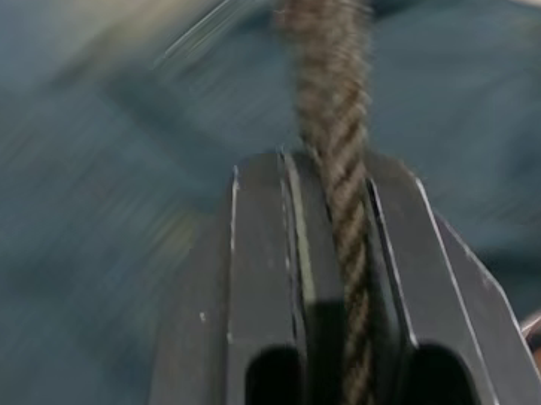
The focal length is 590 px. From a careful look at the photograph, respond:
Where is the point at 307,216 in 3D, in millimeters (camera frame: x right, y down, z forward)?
(4, 2, 68)

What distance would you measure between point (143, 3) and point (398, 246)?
0.937 ft

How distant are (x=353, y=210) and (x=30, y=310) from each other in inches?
6.07

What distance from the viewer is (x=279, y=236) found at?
6.6 cm

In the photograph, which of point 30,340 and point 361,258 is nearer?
point 361,258

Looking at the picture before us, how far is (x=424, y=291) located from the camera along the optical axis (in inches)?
2.41

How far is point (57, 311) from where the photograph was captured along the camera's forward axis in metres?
0.191

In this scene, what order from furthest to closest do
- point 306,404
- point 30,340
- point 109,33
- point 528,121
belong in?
point 109,33, point 528,121, point 30,340, point 306,404

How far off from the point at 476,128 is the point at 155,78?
5.60 inches

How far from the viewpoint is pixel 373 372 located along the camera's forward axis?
64mm

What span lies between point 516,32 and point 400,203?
25.2 centimetres

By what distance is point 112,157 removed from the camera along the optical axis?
0.759 ft

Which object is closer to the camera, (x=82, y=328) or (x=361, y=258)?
(x=361, y=258)

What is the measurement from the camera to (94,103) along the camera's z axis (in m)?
0.254

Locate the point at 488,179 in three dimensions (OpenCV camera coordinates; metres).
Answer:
(0.080, -0.009, 0.214)

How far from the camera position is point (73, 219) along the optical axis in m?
0.213

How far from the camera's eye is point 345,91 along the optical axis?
0.246 ft

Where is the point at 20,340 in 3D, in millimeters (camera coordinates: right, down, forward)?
(-77, 42, 185)

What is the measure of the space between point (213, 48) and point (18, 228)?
0.122 metres

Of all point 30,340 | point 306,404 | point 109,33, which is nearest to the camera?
point 306,404

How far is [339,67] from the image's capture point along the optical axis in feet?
0.251

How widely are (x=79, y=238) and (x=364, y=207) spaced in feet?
0.521

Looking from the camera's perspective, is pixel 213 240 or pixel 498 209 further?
pixel 498 209
